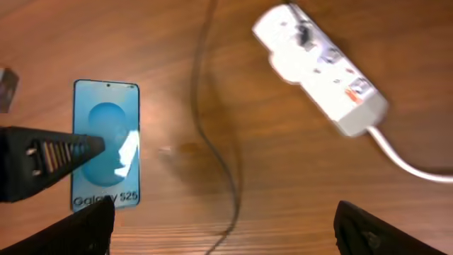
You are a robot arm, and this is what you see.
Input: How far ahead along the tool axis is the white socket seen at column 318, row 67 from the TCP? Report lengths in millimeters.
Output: About 237 millimeters.
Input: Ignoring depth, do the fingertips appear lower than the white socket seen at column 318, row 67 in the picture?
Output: Yes.
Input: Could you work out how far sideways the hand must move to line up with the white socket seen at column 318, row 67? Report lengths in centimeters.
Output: 12 centimeters to the right.
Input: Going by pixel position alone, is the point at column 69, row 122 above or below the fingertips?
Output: Above.
